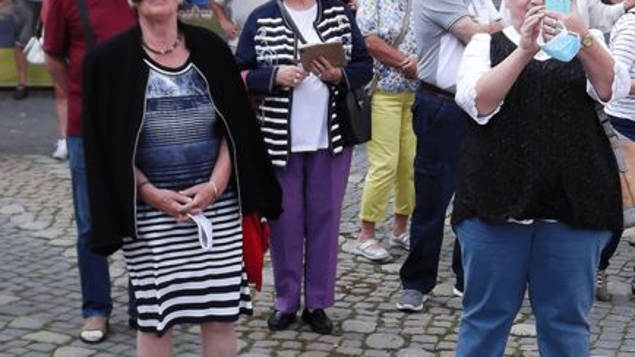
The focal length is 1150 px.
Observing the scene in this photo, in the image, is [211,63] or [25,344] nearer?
[211,63]

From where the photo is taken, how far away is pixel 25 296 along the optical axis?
5.65 m

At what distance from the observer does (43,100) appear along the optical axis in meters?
11.6

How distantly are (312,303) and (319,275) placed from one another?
14cm

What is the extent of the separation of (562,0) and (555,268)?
0.92 metres

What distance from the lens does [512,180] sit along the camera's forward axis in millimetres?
3748

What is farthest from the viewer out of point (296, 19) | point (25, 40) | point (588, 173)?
point (25, 40)

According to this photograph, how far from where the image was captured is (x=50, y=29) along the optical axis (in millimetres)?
4759

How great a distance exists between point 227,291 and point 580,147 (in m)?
1.23

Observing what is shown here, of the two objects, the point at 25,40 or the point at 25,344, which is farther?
the point at 25,40

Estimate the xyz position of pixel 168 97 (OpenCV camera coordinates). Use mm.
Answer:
(-486, -265, 3726)

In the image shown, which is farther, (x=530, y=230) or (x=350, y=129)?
(x=350, y=129)

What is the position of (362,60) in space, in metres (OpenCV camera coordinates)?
(0.20, -0.52, 5.07)

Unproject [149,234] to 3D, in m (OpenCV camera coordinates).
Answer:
(-0.55, 0.18, 3.75)

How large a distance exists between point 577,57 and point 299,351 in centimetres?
191

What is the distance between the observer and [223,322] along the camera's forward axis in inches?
150

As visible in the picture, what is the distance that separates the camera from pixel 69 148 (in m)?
4.97

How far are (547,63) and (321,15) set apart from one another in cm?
146

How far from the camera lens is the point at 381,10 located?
587cm

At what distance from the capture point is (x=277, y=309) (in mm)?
5184

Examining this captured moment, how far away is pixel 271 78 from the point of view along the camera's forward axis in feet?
15.8

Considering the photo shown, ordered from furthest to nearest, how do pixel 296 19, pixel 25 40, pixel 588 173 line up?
pixel 25 40 > pixel 296 19 > pixel 588 173

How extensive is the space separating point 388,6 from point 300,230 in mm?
1463
